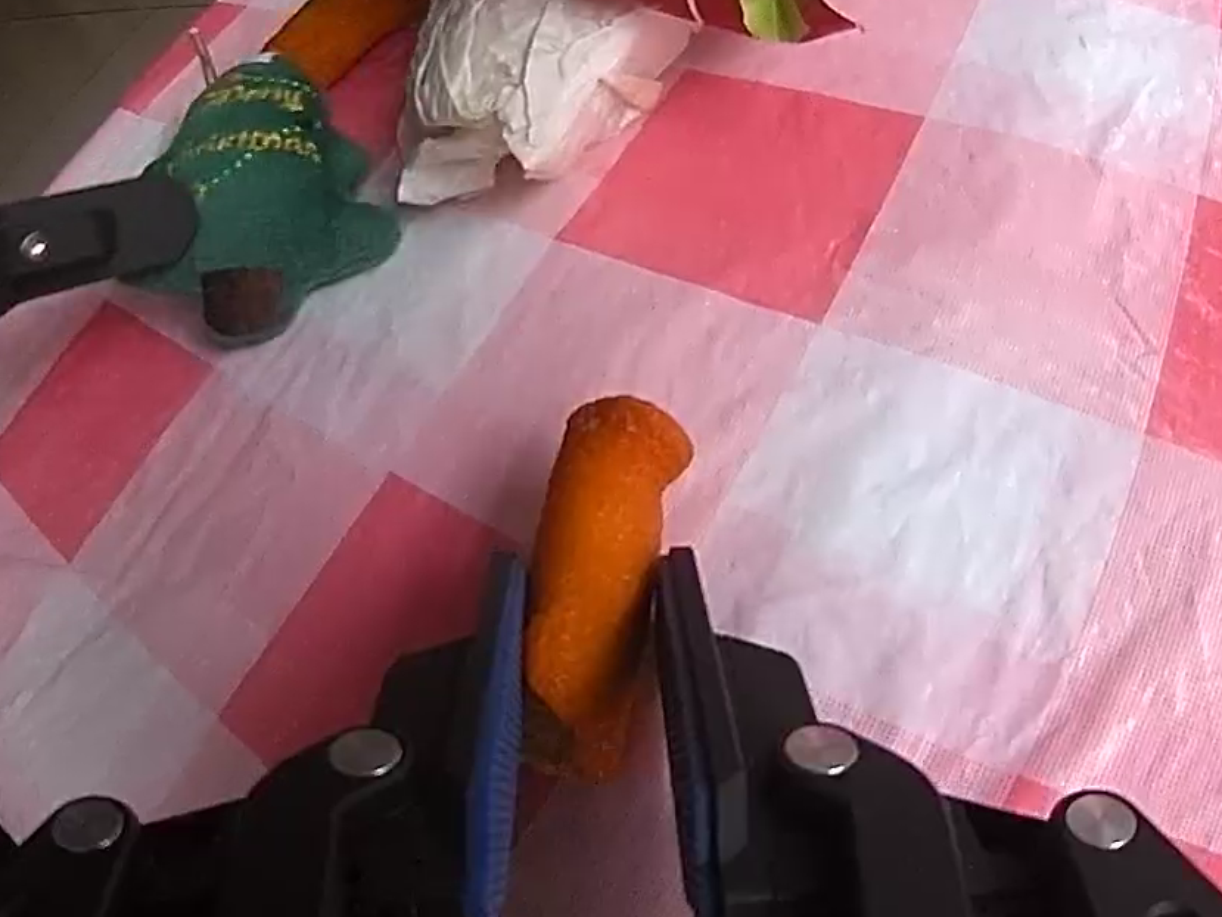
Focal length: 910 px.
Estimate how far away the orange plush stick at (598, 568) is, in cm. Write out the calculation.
True size: about 5.0 cm
Edge pixels: (554, 771), (635, 398)
Apparent size = sqrt((635 - 554)^2 + (771 - 398)^2) = 382 px
Distance = focal length * true size / apparent size = 910 * 5.0 / 382 = 11.9 cm
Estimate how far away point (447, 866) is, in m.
0.064
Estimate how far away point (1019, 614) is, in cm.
11.1
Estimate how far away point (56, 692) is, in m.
0.147
